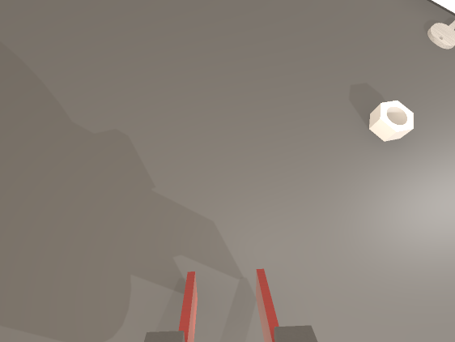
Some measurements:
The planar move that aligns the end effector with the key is 211mm to the right and 146mm up.
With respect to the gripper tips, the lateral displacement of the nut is 135mm to the right.
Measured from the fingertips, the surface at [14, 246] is 119mm away.
